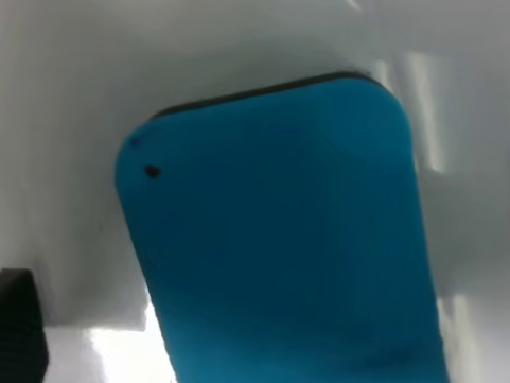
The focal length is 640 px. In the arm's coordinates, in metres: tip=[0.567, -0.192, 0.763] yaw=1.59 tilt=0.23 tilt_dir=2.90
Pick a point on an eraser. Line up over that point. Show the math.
Eraser: pixel (277, 248)
Going straight down, the gripper lands at: (319, 331)
Offset right in the picture ≈ -0.008 m
Offset up in the picture ≈ 0.018 m
Picture right, in the arm's axes = (cos(yaw), sin(yaw)) = (cos(1.59), sin(1.59)) = (-0.019, 1.000)
Picture up, in the arm's axes = (-sin(yaw), cos(yaw)) = (-1.000, -0.019)
Move = offset right × picture right + offset up × picture up = -0.008 × (-0.019, 1.000) + 0.018 × (-1.000, -0.019) = (-0.018, -0.008) m
New position = tip + move = (0.567, -0.192) + (-0.018, -0.008) = (0.549, -0.200) m
Length of the move = √((-0.018)² + (-0.008)²) = 0.01970 m
Lined up before the move (within 0.02 m)? 0.01970 < 0.02, so yes
